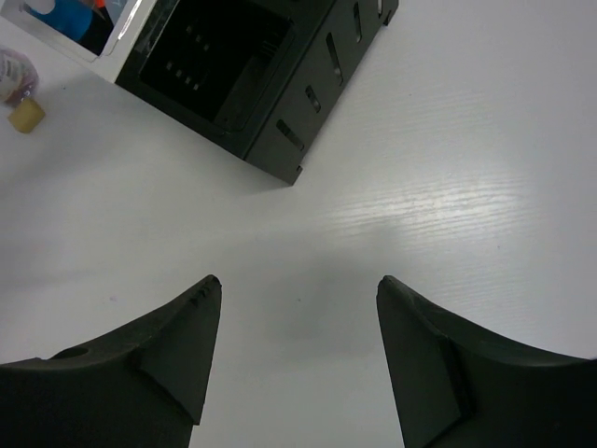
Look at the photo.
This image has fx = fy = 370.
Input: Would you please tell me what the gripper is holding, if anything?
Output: Nothing at the moment.
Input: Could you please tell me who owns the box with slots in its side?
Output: I'm sorry, but the photo doesn't show who owns that box.
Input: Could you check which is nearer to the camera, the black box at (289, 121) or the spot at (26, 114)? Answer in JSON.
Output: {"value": "black box"}
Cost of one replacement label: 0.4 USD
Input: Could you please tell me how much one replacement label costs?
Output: One replacement label costs 0.4 USD.
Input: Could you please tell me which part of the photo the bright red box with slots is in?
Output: The box with slots is near the top of the photo, but it is actually black rather than bright red.
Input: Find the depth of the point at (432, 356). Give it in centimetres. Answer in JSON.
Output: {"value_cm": 8.6}
